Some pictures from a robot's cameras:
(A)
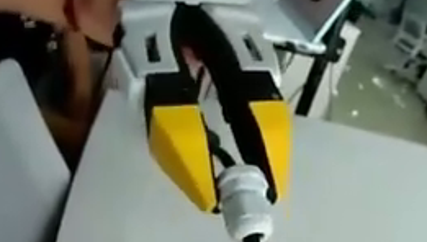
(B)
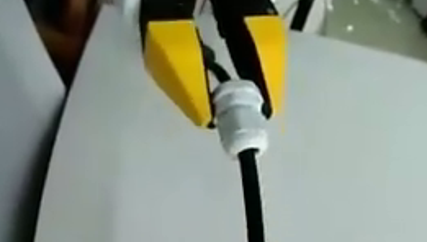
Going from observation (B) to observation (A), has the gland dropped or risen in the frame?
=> dropped
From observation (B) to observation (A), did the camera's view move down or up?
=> up
